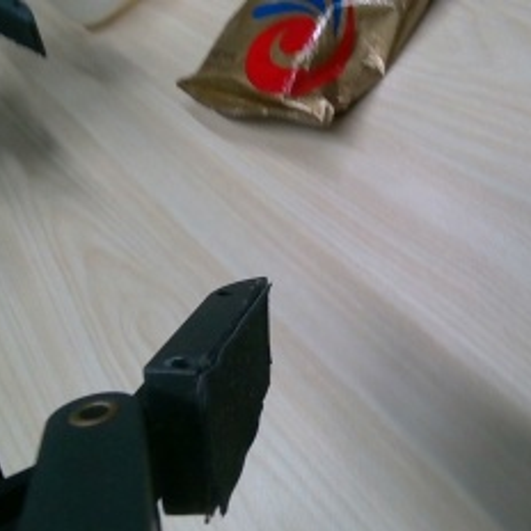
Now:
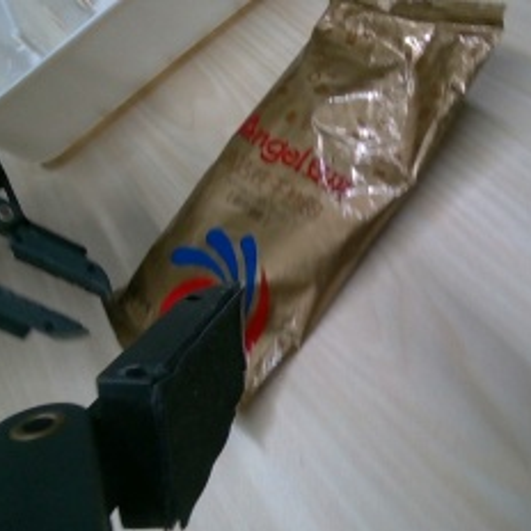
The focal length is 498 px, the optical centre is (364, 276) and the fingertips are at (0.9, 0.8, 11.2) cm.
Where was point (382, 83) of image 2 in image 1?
out of view
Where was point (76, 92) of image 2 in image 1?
out of view
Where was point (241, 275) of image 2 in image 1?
[327, 5]
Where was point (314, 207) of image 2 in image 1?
out of view
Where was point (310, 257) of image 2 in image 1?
out of view
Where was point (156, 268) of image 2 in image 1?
[238, 25]
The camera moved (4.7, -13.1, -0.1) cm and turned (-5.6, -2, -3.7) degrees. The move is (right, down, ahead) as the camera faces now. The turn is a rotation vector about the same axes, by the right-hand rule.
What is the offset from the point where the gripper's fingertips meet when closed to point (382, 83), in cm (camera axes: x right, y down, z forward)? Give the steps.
In image 1: out of view, so can't triangulate
Depth ≈ 20.3 cm
Right of the camera = (x − centre x) × depth ÷ focal length = (382 − 364) × 20.3 ÷ 498 = 0.7 cm
Down from the camera = (y − centre y) × depth ÷ focal length = (83 − 276) × 20.3 ÷ 498 = -7.9 cm
From the fingertips = (right, down, depth) − fingertips = (0.7, -7.9, 20.3) − (0.9, 0.8, 11.2) = (-0.2, -8.7, 9.1) cm
Would closing now pinch that exact spot? no
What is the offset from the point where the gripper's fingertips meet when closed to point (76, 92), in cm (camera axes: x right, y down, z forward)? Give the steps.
In image 1: out of view, so can't triangulate
Depth ≈ 27.1 cm
Right of the camera ≈ -15.8 cm
Down from the camera ≈ -10.1 cm
From the fingertips = (right, down, depth) − fingertips = (-15.8, -10.1, 27.1) − (0.9, 0.8, 11.2) = (-16.7, -10.9, 15.9) cm
Would closing now pinch that exact spot? no
